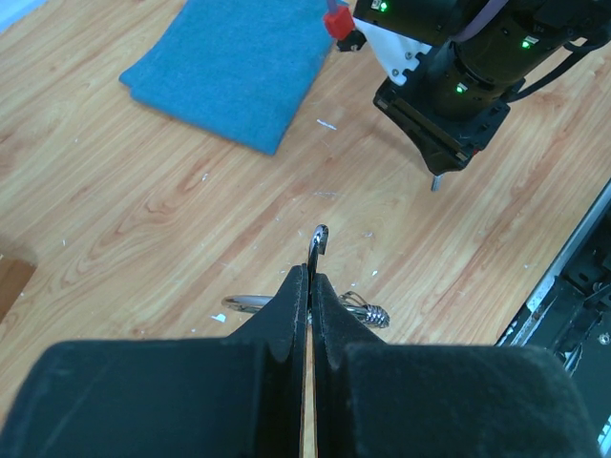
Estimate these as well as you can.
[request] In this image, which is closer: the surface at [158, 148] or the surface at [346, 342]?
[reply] the surface at [346, 342]
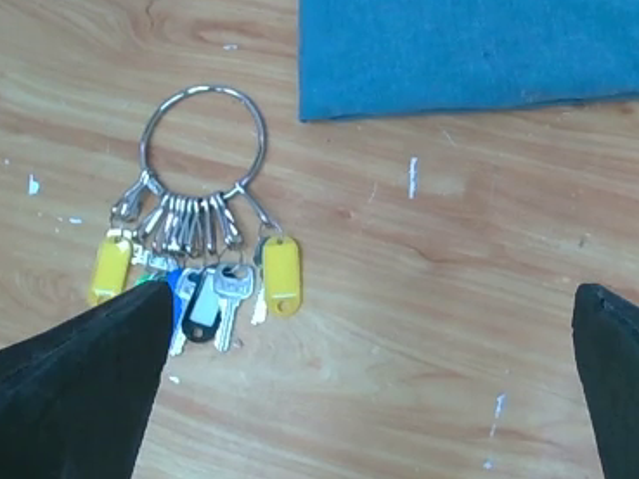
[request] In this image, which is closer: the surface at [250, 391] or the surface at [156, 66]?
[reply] the surface at [250, 391]
